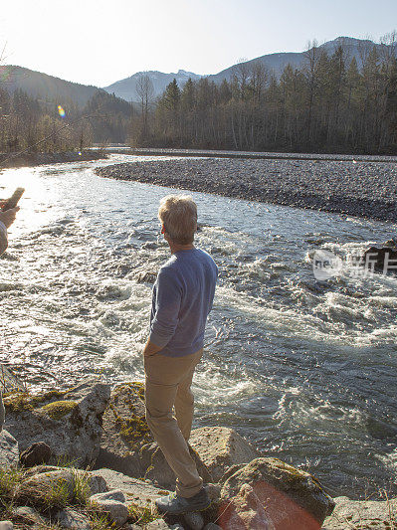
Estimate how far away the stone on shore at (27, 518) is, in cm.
243.9
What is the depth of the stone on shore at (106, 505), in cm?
261.1
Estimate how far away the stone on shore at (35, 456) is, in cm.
332.8
